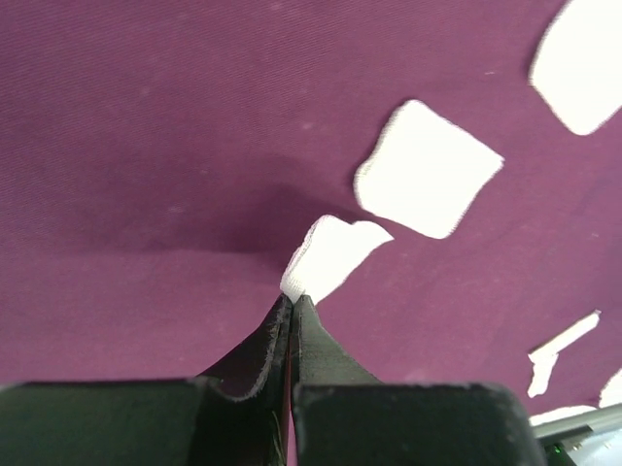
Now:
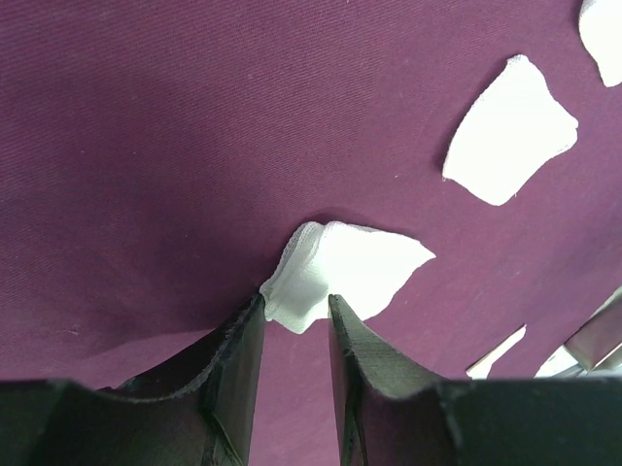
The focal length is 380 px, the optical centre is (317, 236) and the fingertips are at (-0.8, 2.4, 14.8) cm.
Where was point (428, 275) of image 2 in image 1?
[503, 206]
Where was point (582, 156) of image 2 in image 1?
out of view
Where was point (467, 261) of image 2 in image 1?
[545, 201]
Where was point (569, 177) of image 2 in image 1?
out of view
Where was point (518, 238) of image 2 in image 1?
[598, 187]
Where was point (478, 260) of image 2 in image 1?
[557, 200]
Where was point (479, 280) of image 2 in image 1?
[557, 225]
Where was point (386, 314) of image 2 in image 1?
[458, 242]
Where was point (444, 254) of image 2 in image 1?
[521, 185]
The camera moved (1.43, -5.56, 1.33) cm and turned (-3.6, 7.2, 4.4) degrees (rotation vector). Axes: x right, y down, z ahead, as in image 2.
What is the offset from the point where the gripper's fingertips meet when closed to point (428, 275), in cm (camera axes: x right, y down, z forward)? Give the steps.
In image 1: (503, 206)
Lens distortion: small
Corrected for the turn = (503, 206) rotated by (3.6, -7.2, -4.4) degrees = (445, 172)
Disparity in y = 172 - 275 = -103 px
Pixels from centre = 172 - 236 = -64 px
Depth = (focal length * move down - pixels from centre * move ahead) / disparity = (380 * (-5.56) - (-64) * 1.33) / (-103) = (-2112.8 - (-85.12)) / (-103) = -2027.68 / (-103) = 19.7 cm
Right of the camera = (x - centre x) * depth / focal length = (428 - 317) * 19.7 / 380 = 5.8 cm
Down from the camera = (y - centre y) * depth / focal length = (275 - 236) * 19.7 / 380 = 2.0 cm
Offset = (right, down, depth) - fingertips = (5.8, 2.0, 19.7) - (-0.8, 2.4, 14.8) = (6.6, -0.4, 4.9) cm
Would closing now pinch that exact spot? no
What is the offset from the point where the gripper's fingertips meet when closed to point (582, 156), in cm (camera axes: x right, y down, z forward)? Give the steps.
In image 1: out of view, so can't triangulate
Depth by eye ~ 19.6 cm
Right of the camera ~ 13.9 cm
Down from the camera ~ -4.2 cm
Offset = (right, down, depth) - fingertips = (13.9, -4.2, 19.6) - (-0.8, 2.4, 14.8) = (14.7, -6.6, 4.8) cm
Would closing now pinch that exact spot? no
